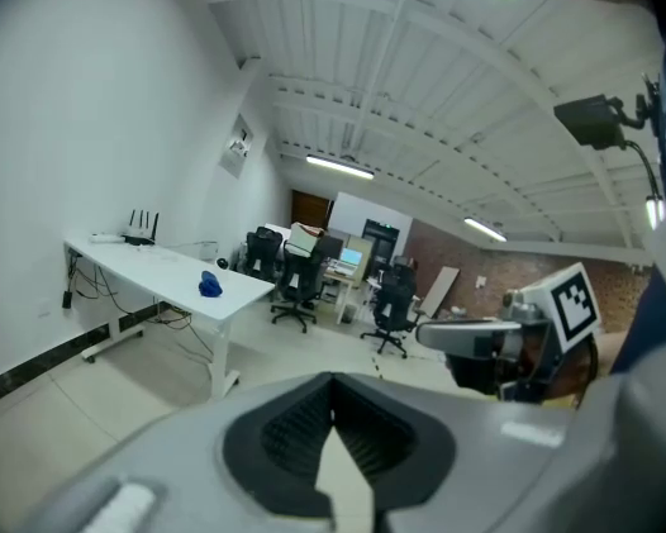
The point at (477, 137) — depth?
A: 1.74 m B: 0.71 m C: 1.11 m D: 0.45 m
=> A
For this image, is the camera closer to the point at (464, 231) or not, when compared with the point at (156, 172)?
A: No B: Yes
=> A
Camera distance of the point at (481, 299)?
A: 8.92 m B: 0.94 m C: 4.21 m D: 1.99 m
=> C
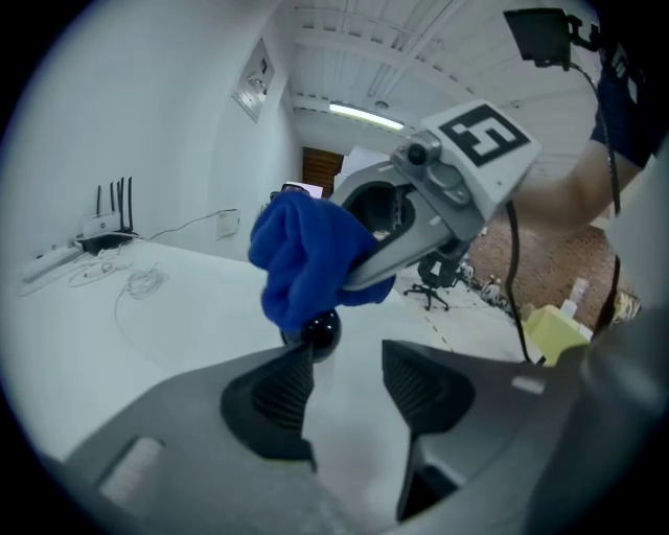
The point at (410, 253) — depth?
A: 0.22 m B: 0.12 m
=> B
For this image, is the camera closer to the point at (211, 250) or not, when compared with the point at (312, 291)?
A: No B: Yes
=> A
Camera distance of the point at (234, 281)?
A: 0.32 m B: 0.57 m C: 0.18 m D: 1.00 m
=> A
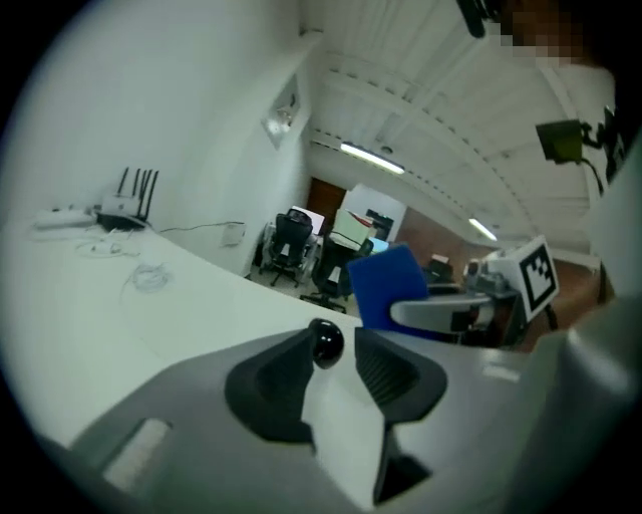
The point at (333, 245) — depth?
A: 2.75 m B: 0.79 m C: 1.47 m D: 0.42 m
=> C
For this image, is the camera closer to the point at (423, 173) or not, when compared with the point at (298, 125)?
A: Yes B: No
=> B
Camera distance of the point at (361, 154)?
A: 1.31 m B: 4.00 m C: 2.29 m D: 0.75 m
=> C
